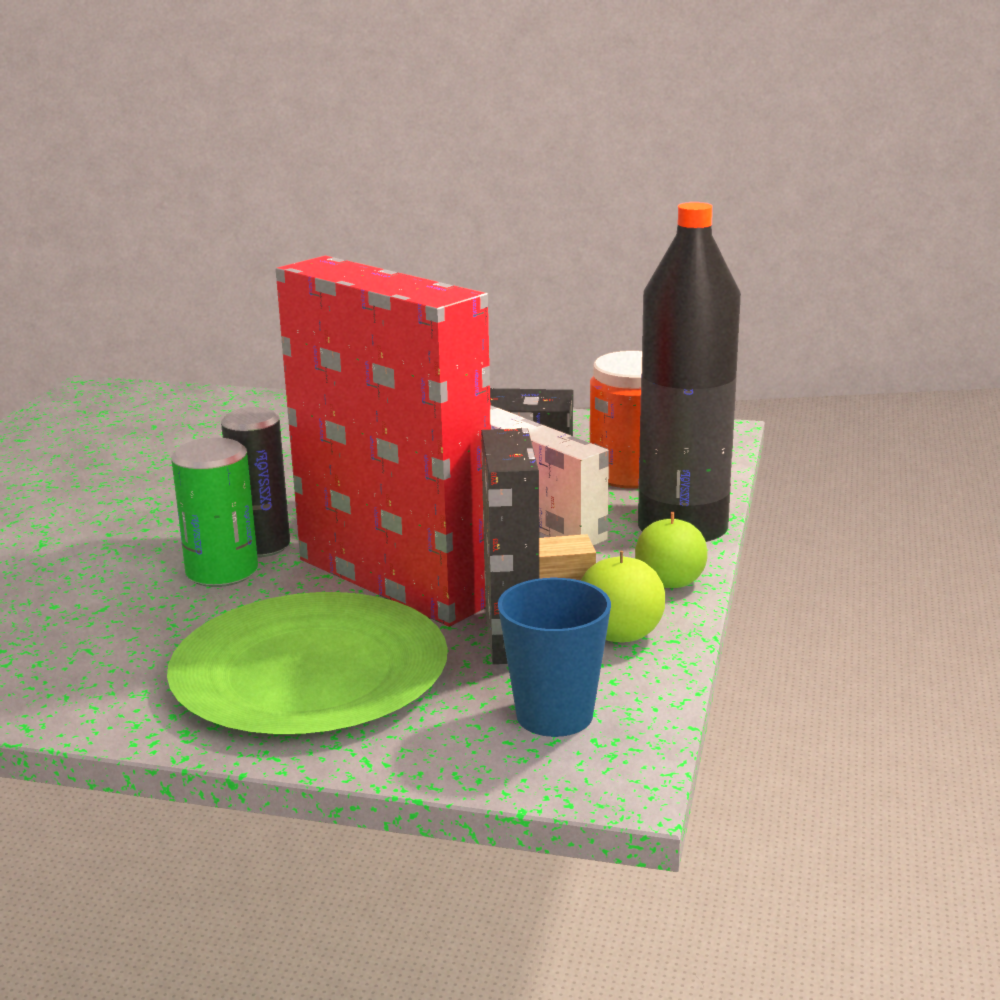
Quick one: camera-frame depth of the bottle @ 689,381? About 1255 millimetres
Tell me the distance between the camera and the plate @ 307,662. About 1124 millimetres
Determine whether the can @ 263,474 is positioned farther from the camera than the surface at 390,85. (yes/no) No
